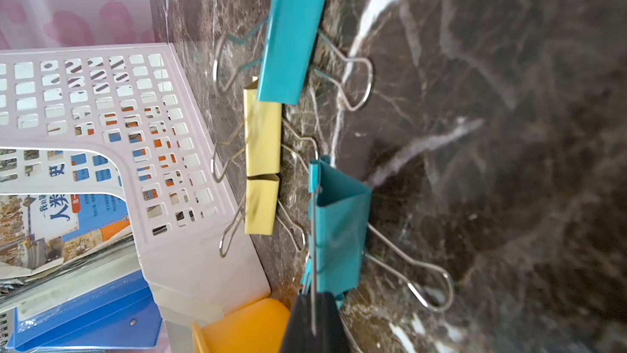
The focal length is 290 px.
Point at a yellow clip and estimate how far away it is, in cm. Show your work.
Location: (263, 114)
Opposite edges: (244, 129), (280, 127)
Size in the image = √((280 - 244)² + (129 - 127)²) = 36 px
True size ≈ 2.0 cm
Distance = focal length · true size / size in the image = 290 · 2.0 / 36 = 16.1 cm
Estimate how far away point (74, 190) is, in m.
0.319
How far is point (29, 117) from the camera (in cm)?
27.0
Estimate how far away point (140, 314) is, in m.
0.385
